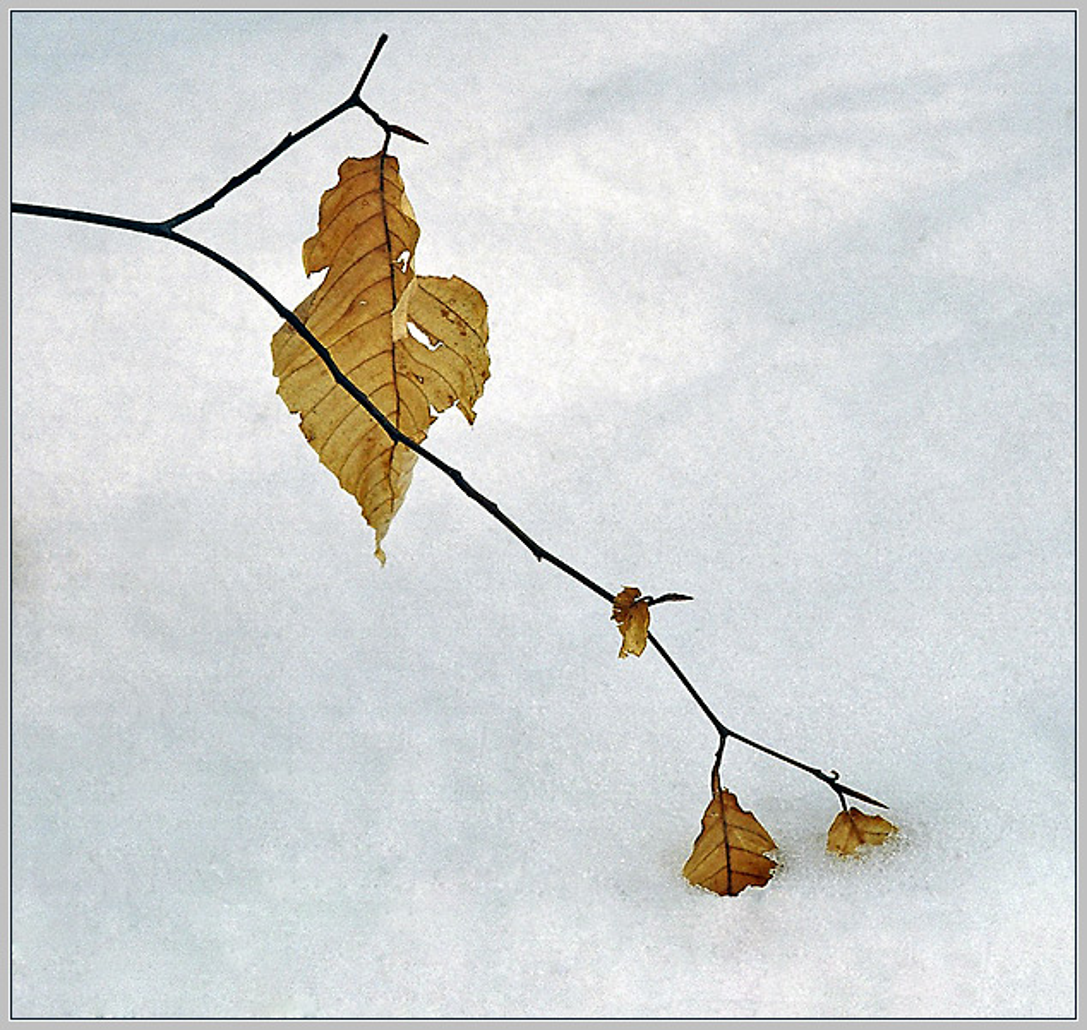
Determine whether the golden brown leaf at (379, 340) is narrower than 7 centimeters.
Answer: Yes.
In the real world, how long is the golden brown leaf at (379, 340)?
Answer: 8.5 centimeters.
